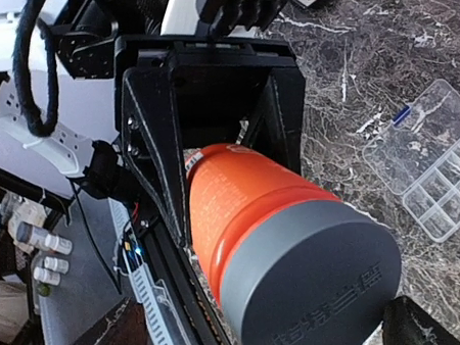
1. If this were one lens of a stereo pair, which would show the smaller disparity between left and right images: the grey cap near (310, 283) or the lid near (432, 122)?
the lid
2. If the image were rotated a full 360 degrees, which side would the lid be on, left or right?
right
3. After rotating the image 180 degrees, does the grey cap near (310, 283) appear to the left of the lid?
no
4. If the grey cap near (310, 283) and the lid were towed in a line straight toward the camera, would the lid be in front?
no
